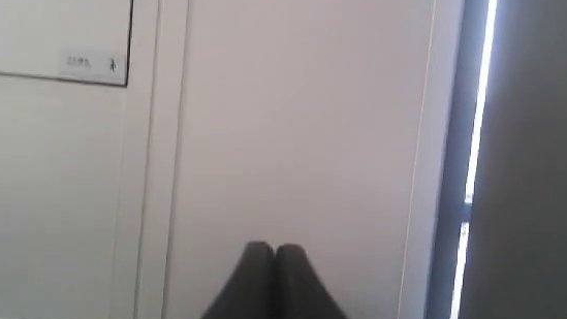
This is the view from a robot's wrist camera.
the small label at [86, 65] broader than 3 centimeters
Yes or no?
yes
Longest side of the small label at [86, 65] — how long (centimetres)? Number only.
14.5
